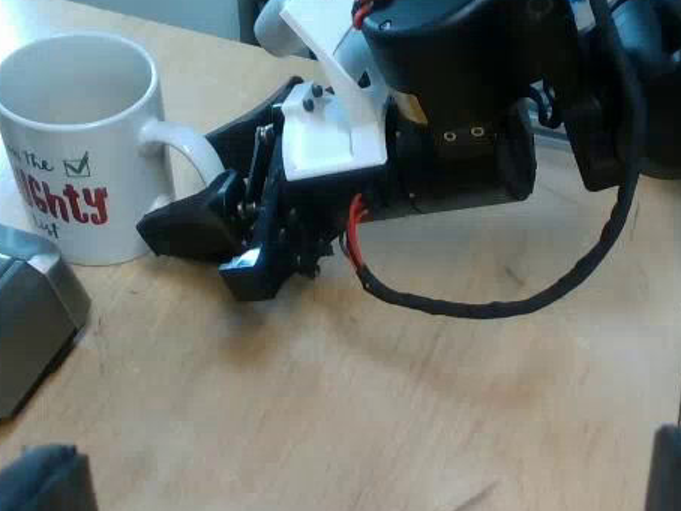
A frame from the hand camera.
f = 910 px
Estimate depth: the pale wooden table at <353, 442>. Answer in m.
0.420 metres
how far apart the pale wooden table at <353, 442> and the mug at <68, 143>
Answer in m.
0.192 metres
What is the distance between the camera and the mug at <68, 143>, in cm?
42.9 centimetres
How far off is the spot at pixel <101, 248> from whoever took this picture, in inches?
19.0 inches
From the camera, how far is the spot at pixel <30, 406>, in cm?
42.8 centimetres
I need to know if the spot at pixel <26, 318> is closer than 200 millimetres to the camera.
nope
